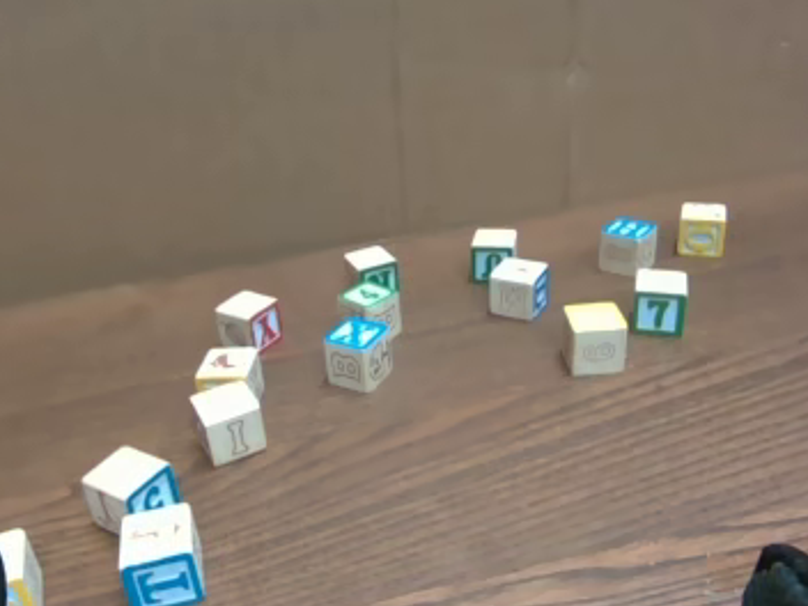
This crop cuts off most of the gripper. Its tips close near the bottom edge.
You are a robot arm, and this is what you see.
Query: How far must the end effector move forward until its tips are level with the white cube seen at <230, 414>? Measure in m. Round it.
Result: 0.25 meters.
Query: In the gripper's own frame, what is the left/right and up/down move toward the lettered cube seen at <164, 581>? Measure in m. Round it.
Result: Left by 0.07 meters, down by 0.16 meters.
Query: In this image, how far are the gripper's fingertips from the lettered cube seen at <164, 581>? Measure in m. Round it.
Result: 0.23 meters.
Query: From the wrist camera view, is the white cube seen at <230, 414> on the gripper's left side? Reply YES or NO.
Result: YES.
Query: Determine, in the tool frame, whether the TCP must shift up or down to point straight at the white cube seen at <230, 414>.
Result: Down.
